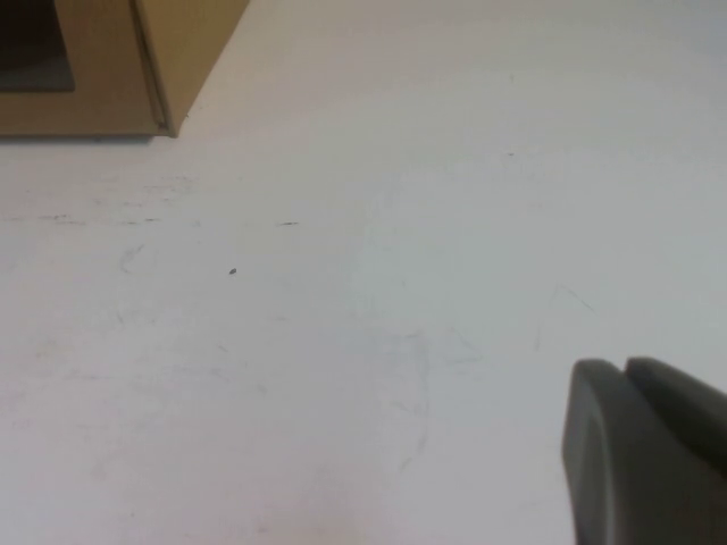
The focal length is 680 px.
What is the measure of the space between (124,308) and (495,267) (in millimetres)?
118

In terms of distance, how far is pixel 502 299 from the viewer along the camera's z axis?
21.5 cm

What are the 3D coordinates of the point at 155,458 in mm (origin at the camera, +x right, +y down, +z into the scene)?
(-48, 43, 168)

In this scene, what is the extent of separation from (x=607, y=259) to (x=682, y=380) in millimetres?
136

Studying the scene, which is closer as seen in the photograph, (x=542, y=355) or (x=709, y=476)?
(x=709, y=476)

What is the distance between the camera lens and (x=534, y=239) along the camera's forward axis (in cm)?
23.8

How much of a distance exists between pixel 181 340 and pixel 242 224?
6.0cm

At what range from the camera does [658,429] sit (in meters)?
0.083

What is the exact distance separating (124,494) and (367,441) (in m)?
0.058

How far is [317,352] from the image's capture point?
197mm

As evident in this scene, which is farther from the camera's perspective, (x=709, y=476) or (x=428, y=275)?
(x=428, y=275)

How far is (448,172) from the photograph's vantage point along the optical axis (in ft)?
0.890

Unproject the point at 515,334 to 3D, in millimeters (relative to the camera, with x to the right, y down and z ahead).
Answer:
(47, 16, 203)

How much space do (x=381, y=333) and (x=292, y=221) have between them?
66 mm

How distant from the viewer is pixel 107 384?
186mm

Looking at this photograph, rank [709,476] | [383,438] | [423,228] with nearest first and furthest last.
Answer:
[709,476] → [383,438] → [423,228]

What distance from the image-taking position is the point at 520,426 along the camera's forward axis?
17.4 centimetres

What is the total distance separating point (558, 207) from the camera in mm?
252

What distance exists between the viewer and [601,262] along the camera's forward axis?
0.228 metres

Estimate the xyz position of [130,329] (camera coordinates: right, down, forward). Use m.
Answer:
(-0.066, 0.015, 0.202)

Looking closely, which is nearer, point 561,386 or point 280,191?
point 561,386

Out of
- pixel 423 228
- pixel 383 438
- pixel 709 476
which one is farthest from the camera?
pixel 423 228

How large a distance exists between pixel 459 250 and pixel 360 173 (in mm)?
59
